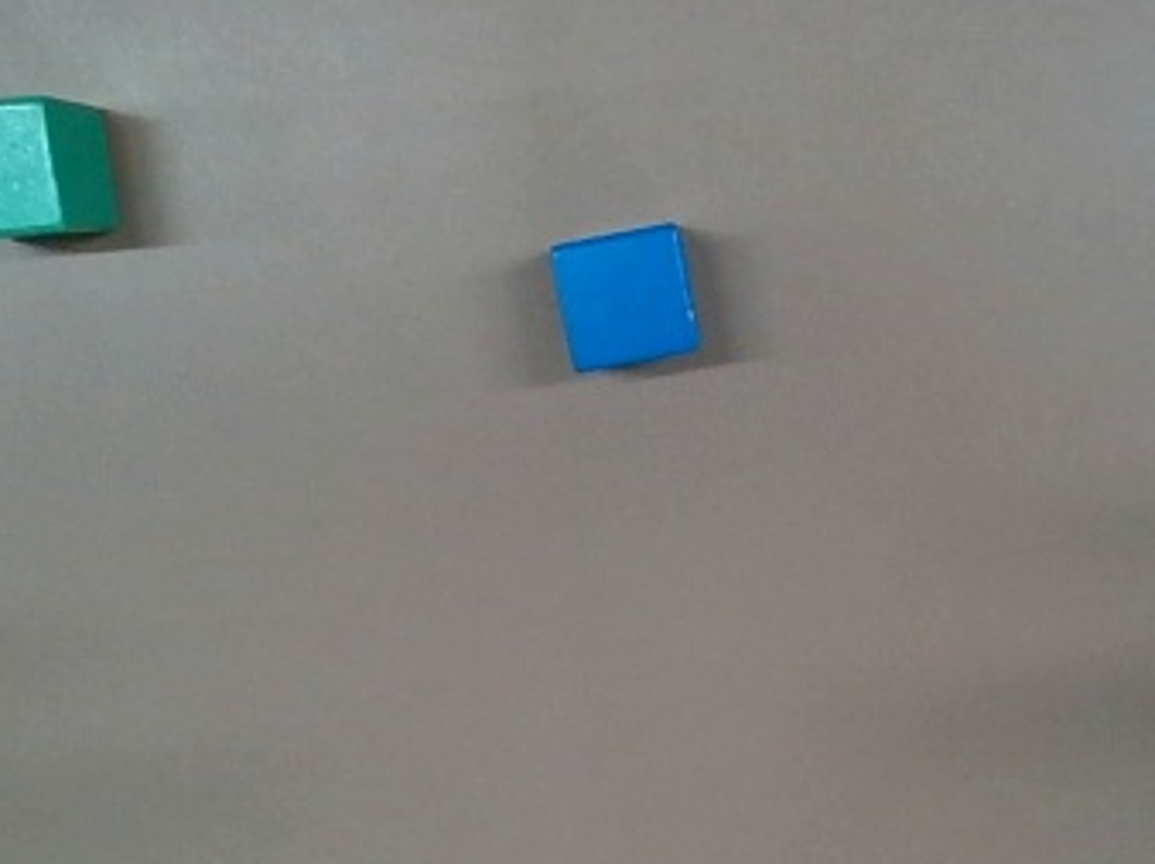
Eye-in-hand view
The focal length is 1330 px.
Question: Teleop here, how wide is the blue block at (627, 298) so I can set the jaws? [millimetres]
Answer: Approximately 53 mm

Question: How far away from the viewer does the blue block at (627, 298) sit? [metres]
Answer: Approximately 0.507 m

